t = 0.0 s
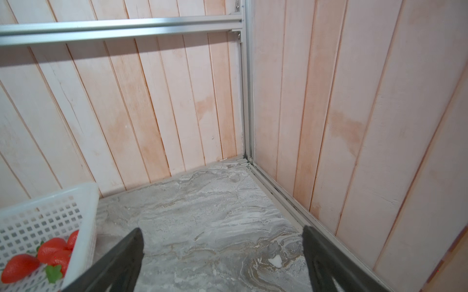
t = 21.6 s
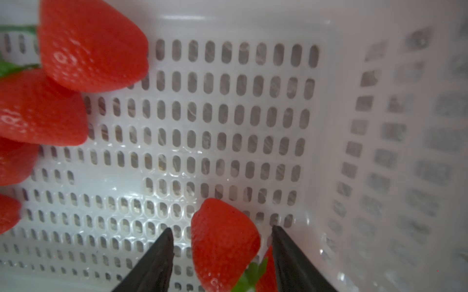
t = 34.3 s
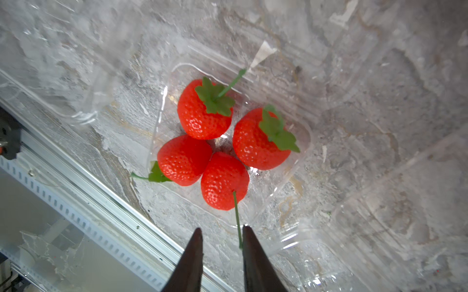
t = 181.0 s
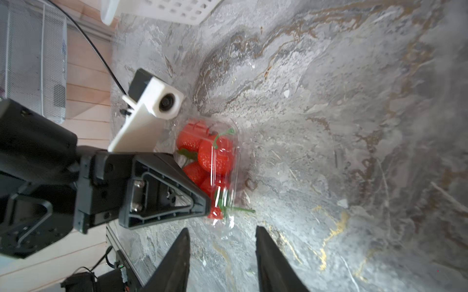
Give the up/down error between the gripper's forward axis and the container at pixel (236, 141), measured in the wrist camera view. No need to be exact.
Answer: The up/down offset of the container at pixel (236, 141) from the tool axis, in the end effector's frame, is 1 centimetre up.
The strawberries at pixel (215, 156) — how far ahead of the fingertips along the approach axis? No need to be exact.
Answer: The along-axis distance from the fingertips to the strawberries at pixel (215, 156) works out to 8 centimetres.
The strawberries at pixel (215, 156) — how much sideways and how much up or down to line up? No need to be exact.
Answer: The gripper is lined up with the strawberries at pixel (215, 156) once it moves 1 centimetre left and 0 centimetres up.
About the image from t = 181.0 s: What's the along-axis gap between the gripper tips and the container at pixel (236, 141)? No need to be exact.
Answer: The gripper's remaining advance to be level with the container at pixel (236, 141) is 10 centimetres.
